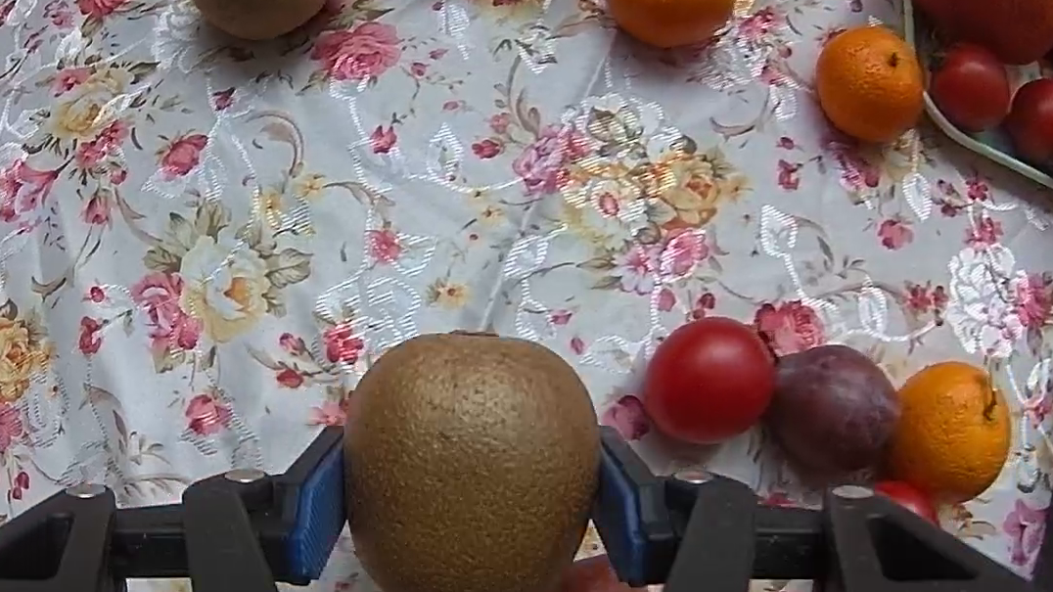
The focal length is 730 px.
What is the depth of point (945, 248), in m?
0.218
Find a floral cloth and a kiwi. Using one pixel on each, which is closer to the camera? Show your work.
Floral cloth: pixel (14, 233), depth ≈ 21.1 cm
Kiwi: pixel (470, 436), depth ≈ 11.5 cm
Depths: 11.5 < 21.1
Answer: kiwi
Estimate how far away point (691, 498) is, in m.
0.100
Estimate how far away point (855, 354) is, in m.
0.183
